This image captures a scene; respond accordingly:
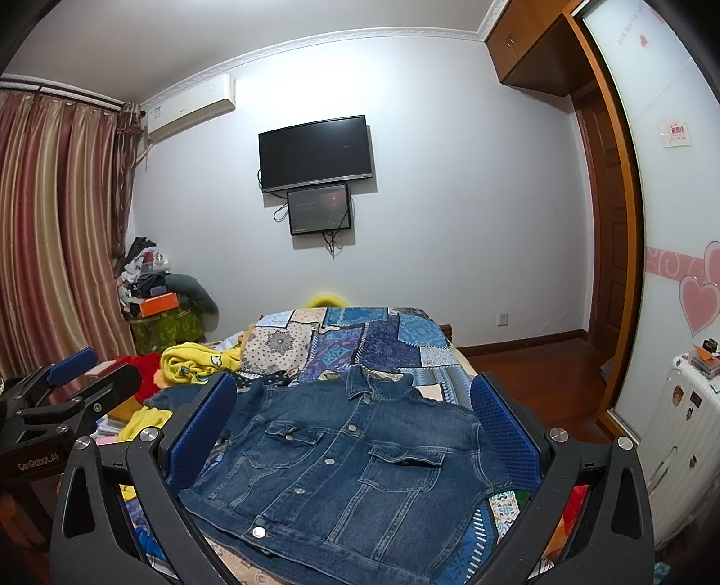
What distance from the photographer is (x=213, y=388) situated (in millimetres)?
99

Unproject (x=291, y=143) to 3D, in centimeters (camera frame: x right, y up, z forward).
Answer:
(-38.4, 99.5, 156.9)

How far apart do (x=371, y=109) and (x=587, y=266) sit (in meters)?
2.054

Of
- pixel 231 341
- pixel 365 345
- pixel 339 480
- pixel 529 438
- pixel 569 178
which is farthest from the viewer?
pixel 569 178

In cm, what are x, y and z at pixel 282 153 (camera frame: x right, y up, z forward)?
(-44.3, 93.7, 158.7)

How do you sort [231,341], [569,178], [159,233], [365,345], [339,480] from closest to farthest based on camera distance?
1. [339,480]
2. [365,345]
3. [231,341]
4. [569,178]
5. [159,233]

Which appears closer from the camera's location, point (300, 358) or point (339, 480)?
point (339, 480)

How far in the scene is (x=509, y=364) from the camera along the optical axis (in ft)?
5.416

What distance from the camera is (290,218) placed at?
1.678 m

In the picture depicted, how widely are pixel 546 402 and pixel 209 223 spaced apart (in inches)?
97.36

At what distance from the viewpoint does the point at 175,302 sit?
1.559 meters

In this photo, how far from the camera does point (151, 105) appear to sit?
1526 mm

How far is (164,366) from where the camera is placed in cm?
72.7

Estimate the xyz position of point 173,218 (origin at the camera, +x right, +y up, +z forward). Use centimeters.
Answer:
(-139.9, 62.8, 180.7)

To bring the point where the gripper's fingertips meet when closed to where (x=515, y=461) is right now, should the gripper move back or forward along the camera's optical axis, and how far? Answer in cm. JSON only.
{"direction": "back", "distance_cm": 5.6}

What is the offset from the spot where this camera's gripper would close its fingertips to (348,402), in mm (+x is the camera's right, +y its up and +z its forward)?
(-7, -200, 472)

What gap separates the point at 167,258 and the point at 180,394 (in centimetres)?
169.9

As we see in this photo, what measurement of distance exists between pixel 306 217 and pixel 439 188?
2.867 ft

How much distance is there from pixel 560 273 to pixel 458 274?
890 mm

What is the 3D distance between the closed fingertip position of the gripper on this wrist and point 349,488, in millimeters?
306

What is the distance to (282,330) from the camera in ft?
3.249

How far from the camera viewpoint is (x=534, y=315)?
1.789 metres

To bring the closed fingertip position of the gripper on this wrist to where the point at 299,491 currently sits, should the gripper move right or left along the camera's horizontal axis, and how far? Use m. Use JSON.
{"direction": "left", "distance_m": 0.074}

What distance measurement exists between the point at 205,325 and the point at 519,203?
2525mm

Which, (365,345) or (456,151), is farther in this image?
(456,151)

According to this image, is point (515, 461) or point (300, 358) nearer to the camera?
point (515, 461)

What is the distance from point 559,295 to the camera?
1732 mm
